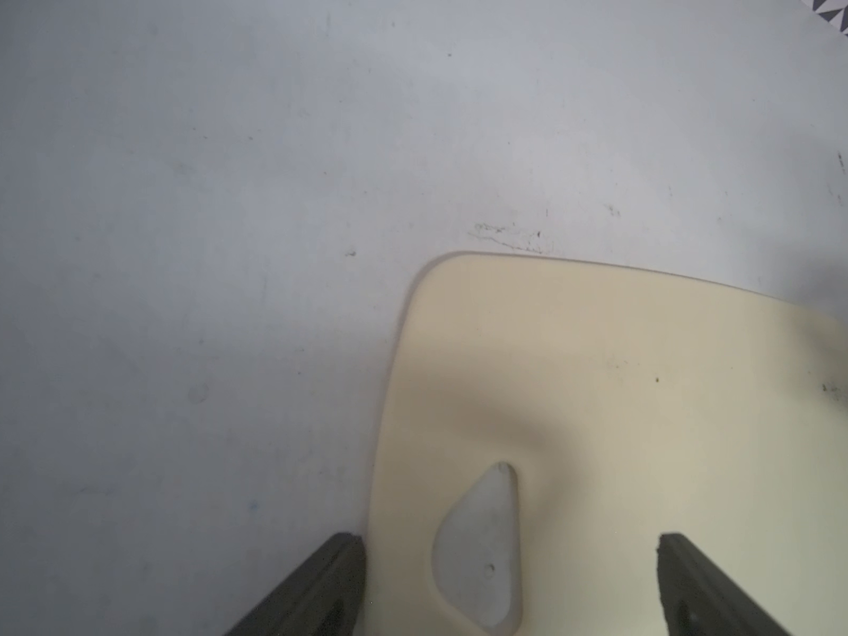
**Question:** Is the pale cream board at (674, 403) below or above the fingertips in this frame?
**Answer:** Above.

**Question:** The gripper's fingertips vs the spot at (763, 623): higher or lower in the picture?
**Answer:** Higher.

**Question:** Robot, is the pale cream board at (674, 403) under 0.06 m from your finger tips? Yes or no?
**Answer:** No.

